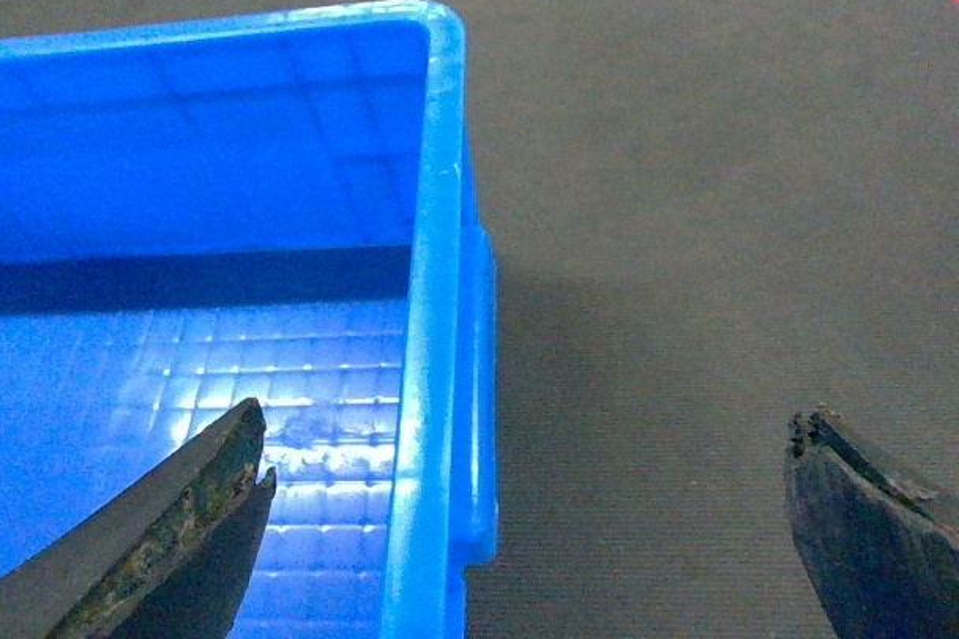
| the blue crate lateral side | left |
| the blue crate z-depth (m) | 0.384 |
